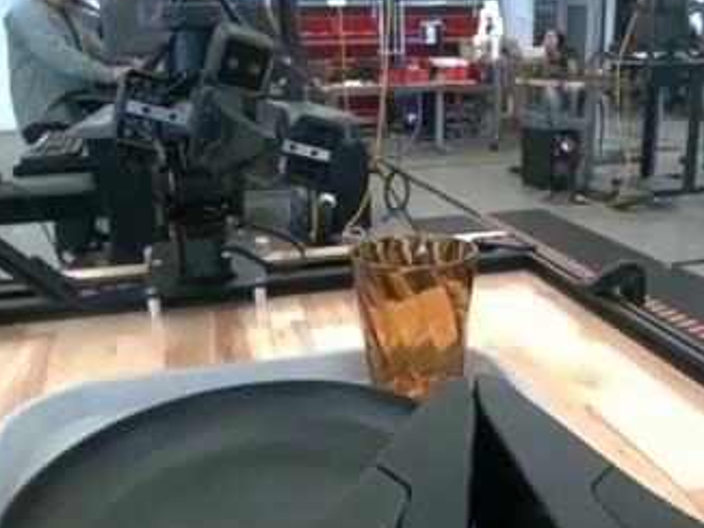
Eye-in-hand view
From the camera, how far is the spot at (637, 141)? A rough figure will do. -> 191 inches
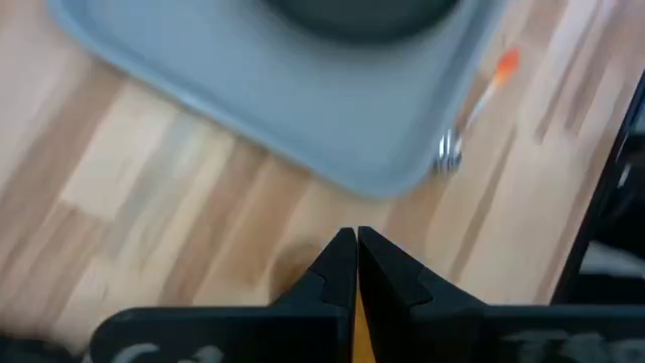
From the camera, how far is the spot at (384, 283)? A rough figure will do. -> 3 inches
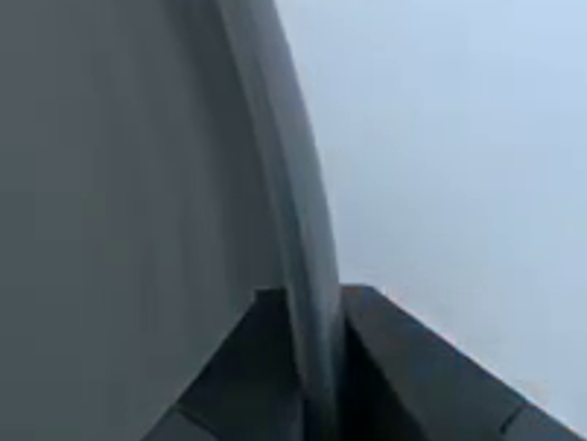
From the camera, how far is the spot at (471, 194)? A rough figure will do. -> 11 inches
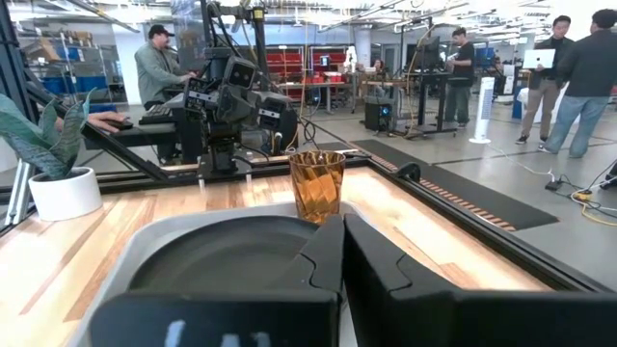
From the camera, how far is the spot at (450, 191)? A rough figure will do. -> 108 inches
